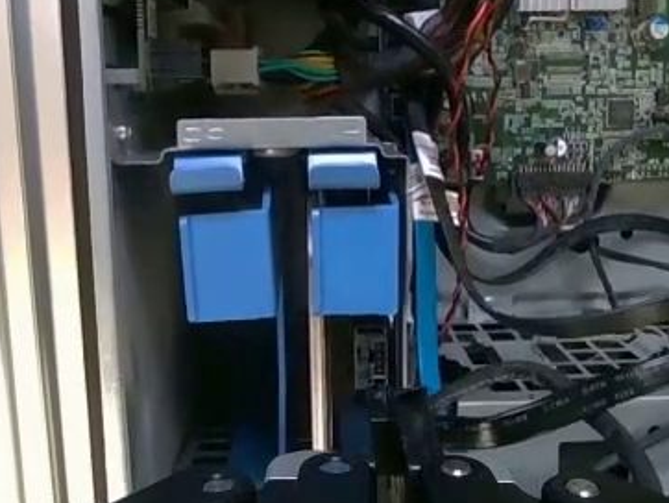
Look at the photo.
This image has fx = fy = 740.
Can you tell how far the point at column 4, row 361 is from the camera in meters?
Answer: 0.333 metres
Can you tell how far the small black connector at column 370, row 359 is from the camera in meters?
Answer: 0.187 metres
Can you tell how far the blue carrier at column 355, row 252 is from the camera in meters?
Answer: 0.176 metres
